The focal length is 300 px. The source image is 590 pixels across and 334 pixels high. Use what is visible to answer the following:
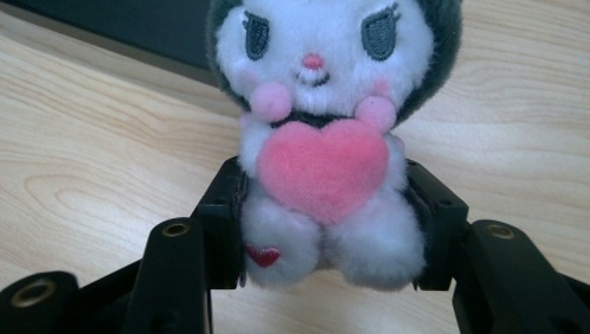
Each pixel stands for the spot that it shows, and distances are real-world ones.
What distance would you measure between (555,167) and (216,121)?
0.642 ft

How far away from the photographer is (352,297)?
0.166 metres

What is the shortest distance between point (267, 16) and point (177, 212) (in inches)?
5.37

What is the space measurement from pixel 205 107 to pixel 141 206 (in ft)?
0.227

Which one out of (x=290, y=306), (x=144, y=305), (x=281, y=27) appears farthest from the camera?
(x=290, y=306)

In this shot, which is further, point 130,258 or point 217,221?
point 130,258

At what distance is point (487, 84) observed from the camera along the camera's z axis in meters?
0.174

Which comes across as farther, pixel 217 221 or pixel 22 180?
pixel 22 180

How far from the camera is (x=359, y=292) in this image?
166mm

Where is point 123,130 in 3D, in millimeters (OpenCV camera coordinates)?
(-103, -22, 181)

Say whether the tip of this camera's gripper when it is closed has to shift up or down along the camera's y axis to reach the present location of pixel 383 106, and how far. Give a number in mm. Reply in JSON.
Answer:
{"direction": "up", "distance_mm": 21}

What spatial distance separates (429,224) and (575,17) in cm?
19.2

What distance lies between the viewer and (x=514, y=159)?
0.558ft

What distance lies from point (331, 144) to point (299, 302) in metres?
0.127

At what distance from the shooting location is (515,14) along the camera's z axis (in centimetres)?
17.8

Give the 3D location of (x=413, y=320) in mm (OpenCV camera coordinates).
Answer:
(65, 84, 164)

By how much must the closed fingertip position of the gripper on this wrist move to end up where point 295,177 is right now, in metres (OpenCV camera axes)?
(-0.009, -0.004, -0.043)

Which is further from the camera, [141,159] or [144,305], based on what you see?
[141,159]

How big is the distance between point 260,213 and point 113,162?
0.478ft

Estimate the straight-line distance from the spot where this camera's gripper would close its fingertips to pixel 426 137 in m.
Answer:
0.093

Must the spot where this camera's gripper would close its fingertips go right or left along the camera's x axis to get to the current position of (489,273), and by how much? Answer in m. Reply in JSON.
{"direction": "right", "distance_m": 0.029}

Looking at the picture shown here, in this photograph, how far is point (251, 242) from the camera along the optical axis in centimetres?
7.6

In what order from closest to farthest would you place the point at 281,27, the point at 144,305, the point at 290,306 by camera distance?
1. the point at 144,305
2. the point at 281,27
3. the point at 290,306

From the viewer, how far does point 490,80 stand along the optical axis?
0.573 ft

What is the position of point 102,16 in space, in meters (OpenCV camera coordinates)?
(-0.119, -0.094, 0.186)

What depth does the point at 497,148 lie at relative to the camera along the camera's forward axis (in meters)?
0.171

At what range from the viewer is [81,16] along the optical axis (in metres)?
0.187
